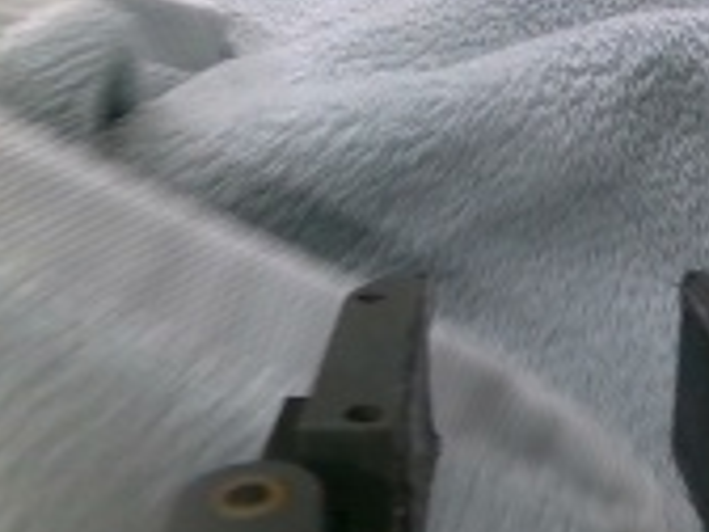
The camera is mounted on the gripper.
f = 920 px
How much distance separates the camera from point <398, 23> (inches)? 8.4 in.
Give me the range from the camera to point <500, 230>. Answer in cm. 16.6 cm.
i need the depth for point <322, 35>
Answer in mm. 223 mm.
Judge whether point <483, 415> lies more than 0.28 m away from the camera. No.
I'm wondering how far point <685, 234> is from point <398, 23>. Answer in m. 0.089 m.
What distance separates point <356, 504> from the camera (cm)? 7.6 cm.
